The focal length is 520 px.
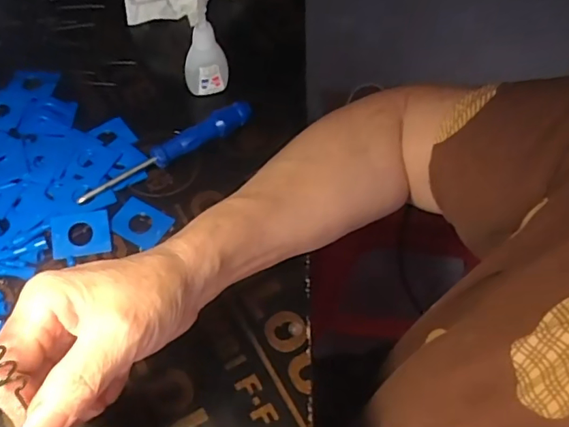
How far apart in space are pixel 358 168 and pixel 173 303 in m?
0.160

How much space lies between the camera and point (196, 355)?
12.70 inches

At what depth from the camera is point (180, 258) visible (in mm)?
272

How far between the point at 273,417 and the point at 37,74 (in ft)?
1.167

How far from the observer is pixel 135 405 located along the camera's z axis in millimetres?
300

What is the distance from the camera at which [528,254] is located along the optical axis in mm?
275

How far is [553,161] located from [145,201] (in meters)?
0.265

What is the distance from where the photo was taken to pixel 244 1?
512mm

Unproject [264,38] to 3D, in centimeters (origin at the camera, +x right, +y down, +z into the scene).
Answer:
(-2.0, -16.9, 50.8)

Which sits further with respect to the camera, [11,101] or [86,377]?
[11,101]

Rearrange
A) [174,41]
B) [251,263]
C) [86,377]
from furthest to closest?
[174,41] → [251,263] → [86,377]

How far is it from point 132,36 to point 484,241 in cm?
36.2

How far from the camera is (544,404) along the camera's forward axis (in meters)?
0.238

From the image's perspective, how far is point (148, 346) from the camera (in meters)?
0.243

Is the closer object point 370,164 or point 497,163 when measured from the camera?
point 497,163

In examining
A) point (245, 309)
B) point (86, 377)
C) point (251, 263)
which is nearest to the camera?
point (86, 377)

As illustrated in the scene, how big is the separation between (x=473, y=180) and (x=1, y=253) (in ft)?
1.034

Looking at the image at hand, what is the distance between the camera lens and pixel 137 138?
16.43 inches

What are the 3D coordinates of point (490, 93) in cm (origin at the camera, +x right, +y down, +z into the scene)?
(12.4, -7.2, 32.8)

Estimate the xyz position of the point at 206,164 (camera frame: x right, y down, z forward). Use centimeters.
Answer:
(-6.2, -3.8, 40.7)

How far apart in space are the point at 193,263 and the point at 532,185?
18.4 cm

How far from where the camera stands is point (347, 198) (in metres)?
0.347

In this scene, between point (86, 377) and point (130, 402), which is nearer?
point (86, 377)
